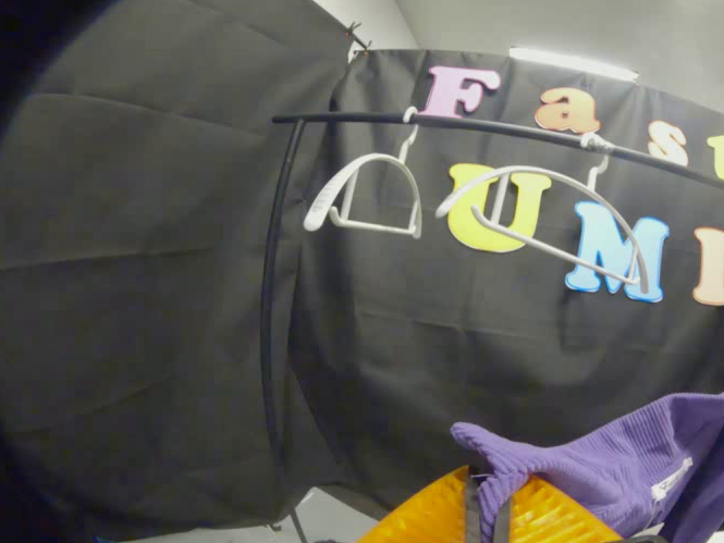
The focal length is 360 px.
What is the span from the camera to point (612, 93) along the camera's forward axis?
0.692m

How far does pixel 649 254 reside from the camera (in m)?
0.641

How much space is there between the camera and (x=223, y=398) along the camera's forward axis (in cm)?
90.0

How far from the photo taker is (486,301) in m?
0.760

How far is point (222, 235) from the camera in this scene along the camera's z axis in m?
0.904

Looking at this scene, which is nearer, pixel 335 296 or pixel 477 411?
pixel 477 411

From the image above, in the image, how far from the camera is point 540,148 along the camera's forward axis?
30.41 inches

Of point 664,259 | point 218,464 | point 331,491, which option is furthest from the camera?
point 331,491

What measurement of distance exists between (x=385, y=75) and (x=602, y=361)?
110.6 cm

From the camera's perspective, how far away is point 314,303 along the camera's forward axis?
0.941 m

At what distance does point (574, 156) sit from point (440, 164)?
1.177 ft

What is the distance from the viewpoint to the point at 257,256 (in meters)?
0.996

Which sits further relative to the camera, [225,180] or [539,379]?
[225,180]

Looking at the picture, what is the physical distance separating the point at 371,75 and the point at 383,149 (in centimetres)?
33.3

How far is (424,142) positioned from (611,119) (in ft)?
1.785

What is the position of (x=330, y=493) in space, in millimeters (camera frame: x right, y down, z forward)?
(-225, 1050, 1219)

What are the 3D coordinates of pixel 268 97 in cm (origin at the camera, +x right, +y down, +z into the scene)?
(-34.1, -60.4, 94.8)
